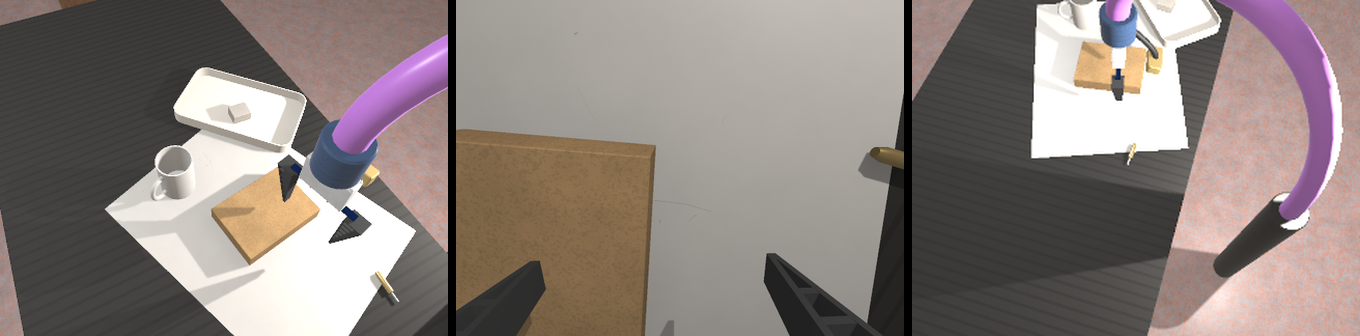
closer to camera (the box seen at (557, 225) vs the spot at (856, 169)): the box seen at (557, 225)
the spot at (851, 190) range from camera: 160 millimeters
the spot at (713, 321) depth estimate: 194 millimeters
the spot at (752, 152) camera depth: 151 millimeters
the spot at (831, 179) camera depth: 157 millimeters
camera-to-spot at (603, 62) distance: 133 millimeters
